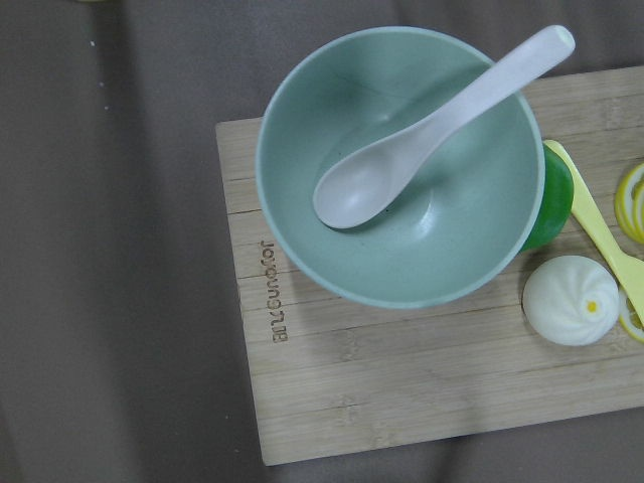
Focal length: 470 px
the green bowl at x=302, y=131 depth from viewpoint: 24.6 centimetres.
the bamboo board at x=333, y=383 depth from viewpoint: 32.2 centimetres.
the spot at x=33, y=110 depth from viewpoint: 32.9 centimetres.
the pale spoon at x=423, y=135 depth from viewpoint: 23.7 centimetres.
the spot at x=103, y=301 depth from viewpoint: 32.8 centimetres.
the spot at x=8, y=372 depth from viewpoint: 32.6 centimetres.
